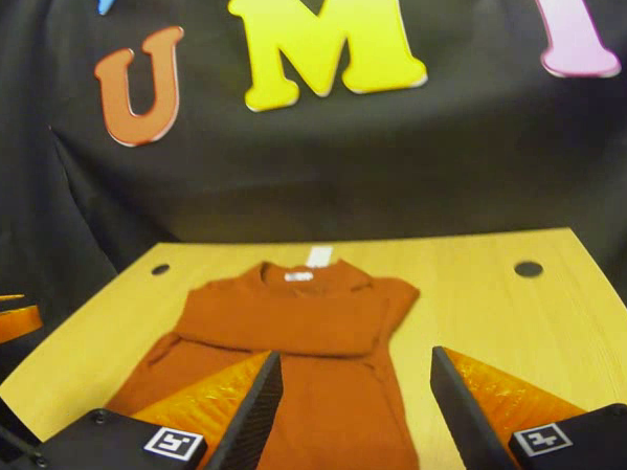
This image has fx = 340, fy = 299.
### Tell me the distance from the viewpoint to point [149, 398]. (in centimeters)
38.3 cm.

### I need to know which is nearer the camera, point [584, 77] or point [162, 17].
Point [584, 77].

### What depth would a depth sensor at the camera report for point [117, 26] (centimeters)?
58.5 cm.

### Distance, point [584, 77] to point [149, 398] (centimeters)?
95.5 cm.

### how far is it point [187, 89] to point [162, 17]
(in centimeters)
24.5 cm.

